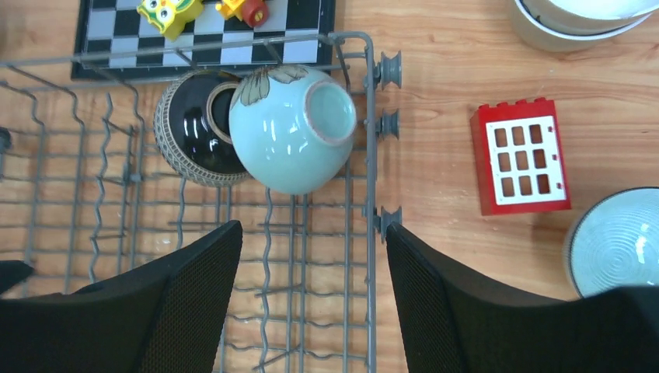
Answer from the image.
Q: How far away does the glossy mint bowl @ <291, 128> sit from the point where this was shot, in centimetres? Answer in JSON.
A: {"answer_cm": 25.0}
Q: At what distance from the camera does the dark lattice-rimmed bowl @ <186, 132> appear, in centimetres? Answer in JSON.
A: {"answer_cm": 27.3}
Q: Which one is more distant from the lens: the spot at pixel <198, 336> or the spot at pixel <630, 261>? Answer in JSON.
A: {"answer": "spot at pixel <630, 261>"}
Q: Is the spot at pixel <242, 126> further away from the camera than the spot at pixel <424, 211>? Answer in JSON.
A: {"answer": false}
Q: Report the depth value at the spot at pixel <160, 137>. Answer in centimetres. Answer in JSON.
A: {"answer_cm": 28.5}
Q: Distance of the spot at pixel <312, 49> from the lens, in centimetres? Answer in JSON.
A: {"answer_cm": 34.5}
